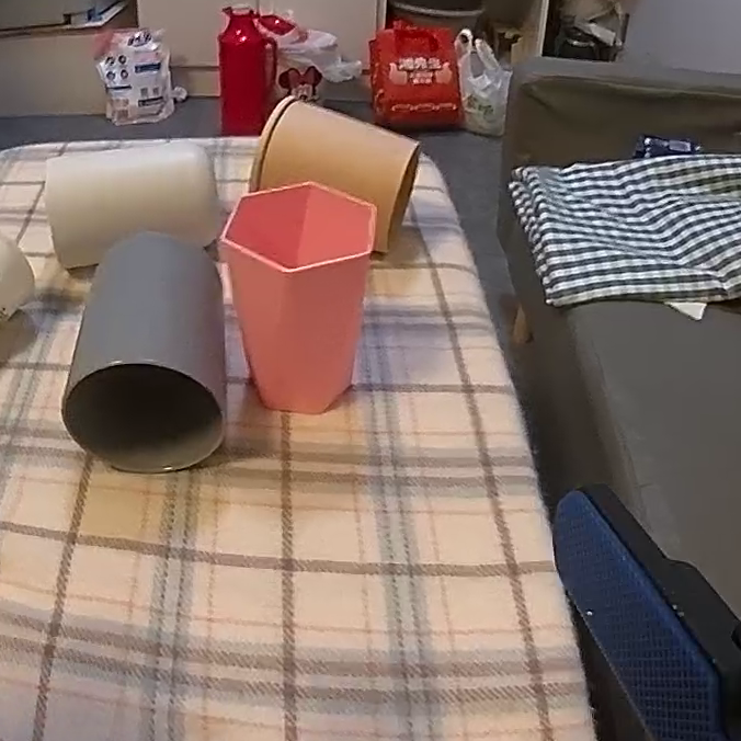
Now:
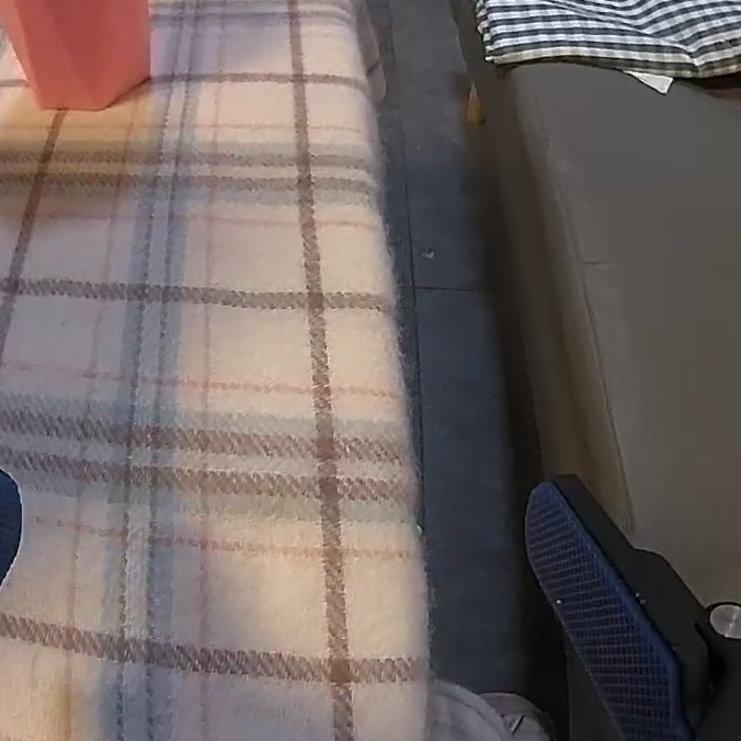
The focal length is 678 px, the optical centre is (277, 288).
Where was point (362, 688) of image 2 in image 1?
out of view
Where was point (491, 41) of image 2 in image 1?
[550, 284]
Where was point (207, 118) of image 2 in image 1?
[408, 427]
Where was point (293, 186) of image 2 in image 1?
[482, 483]
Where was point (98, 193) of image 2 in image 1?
[337, 489]
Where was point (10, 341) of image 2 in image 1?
[298, 608]
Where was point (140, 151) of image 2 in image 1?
[363, 454]
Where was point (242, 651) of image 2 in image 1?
out of view
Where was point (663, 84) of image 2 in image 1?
[698, 311]
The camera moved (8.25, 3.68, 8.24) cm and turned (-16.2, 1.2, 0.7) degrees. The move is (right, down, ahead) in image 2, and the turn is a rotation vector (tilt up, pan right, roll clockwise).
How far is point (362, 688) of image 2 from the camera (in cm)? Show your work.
Same point in image 1: out of view, so can't triangulate
Depth ≈ 13.3 cm
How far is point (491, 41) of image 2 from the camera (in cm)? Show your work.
Same point in image 1: (550, 284)
Lens distortion: too large to triangulate
Depth ≈ 63.7 cm
